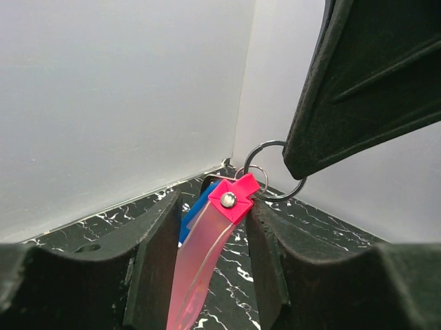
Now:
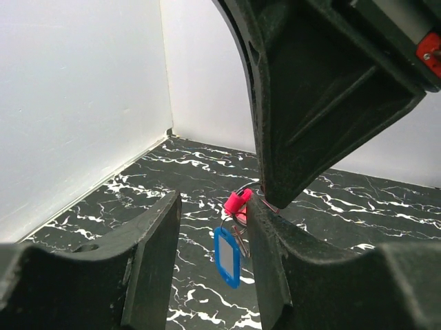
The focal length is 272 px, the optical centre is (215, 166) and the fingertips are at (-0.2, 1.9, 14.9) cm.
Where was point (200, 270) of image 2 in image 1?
[218, 302]
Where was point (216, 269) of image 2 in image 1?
[233, 306]
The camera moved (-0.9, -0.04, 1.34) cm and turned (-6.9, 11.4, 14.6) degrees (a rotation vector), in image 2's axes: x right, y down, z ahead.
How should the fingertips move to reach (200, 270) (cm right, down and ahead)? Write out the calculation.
Same point in image 1: (218, 302)
Lens distortion: small
Corrected for the turn = (218, 302) rotated by (6.9, -11.4, -14.6) degrees = (194, 266)
Shift in x = 194 - 200 = -6 px, too small to triangulate
Depth ≈ 38.5 cm
Right of the camera = (x - centre x) * depth / focal length = (200 - 215) * 38.5 / 272 = -2.1 cm
Down from the camera = (y - centre y) * depth / focal length = (270 - 166) * 38.5 / 272 = 14.7 cm
Offset = (right, down, depth) - fingertips = (-2.1, 14.7, 38.5) - (-0.2, 1.9, 14.9) = (-1.9, 12.8, 23.6) cm
Between the fingers? no
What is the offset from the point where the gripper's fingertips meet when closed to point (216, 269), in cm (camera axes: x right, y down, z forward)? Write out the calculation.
Same point in image 1: (233, 306)
Lens distortion: small
Corrected for the turn = (233, 306) rotated by (6.9, -11.4, -14.6) degrees = (209, 265)
Shift in x = 209 - 216 = -7 px, too small to triangulate
Depth ≈ 38.4 cm
Right of the camera ≈ 0.1 cm
Down from the camera ≈ 14.7 cm
Offset = (right, down, depth) - fingertips = (0.1, 14.7, 38.4) - (-0.2, 1.9, 14.9) = (0.3, 12.8, 23.5) cm
Between the fingers? no
